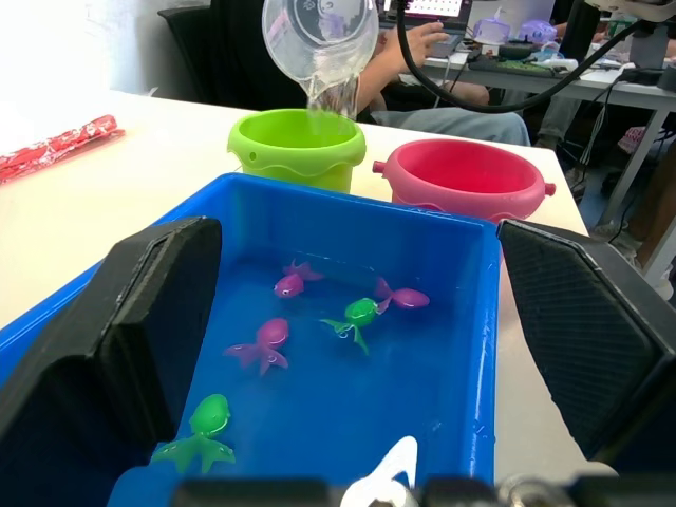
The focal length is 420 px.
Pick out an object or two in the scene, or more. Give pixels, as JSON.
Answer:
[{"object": "clear see-through plastic cup", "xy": [320, 43]}, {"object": "lime green round plastic bucket", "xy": [297, 147]}]

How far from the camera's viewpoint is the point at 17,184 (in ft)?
1.501

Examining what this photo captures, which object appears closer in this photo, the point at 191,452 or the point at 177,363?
the point at 177,363

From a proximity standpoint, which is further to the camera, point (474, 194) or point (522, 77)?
point (522, 77)

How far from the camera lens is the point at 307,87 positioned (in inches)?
14.55

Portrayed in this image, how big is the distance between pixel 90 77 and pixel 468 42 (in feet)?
3.344

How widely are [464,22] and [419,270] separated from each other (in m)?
1.387

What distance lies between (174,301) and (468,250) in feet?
0.718

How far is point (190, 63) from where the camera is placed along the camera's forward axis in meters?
0.992

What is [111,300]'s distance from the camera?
0.195 feet

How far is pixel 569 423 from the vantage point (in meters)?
0.072

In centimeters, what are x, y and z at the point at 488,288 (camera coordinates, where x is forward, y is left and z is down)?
(20.4, -7.4, 1.8)

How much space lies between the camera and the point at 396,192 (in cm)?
29.5

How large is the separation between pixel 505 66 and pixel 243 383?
107.5 cm

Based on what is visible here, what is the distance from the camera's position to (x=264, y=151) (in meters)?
0.309

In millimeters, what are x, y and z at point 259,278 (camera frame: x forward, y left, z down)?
(305, 57, 19)

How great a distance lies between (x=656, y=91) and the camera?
0.928m

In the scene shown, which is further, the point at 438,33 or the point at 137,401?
the point at 438,33
